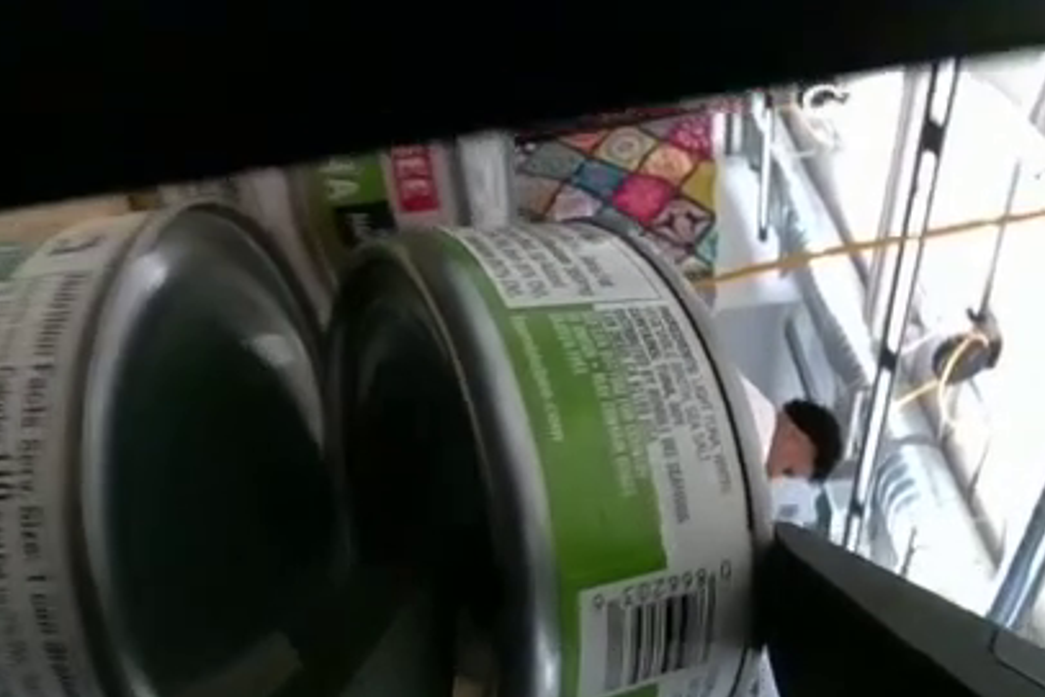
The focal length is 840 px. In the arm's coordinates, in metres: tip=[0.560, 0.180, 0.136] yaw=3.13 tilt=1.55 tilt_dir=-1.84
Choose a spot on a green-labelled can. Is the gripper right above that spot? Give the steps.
Green-labelled can: at (577, 464)
Where the gripper would land: (213, 587)
Gap right in the image ≈ -0.022 m, ignoring height (the point only appears right of the landing spot because of the viewpoint)
Gap up in the image ≈ -0.007 m, ignoring height (the point only appears above the landing spot because of the viewpoint)
Image right, in the arm's axes = (cos(yaw), sin(yaw)) = (cos(3.13), sin(3.13)) = (-1.000, 0.012)
Image up, in the arm's axes = (-sin(yaw), cos(yaw)) = (-0.012, -1.000)
Move = gap right * image right + gap up * image up = -0.022 * (-1.000, 0.012) + (-0.007) * (-0.012, -1.000) = (0.022, 0.007) m
Goal = tip + move = (0.560, 0.180) + (0.022, 0.007) = (0.582, 0.187) m
Distance to move = sqrt(0.022^2 + 0.007^2) = 0.023 m
Lined up (within 0.02 m)? 0.023 >= 0.02, so no
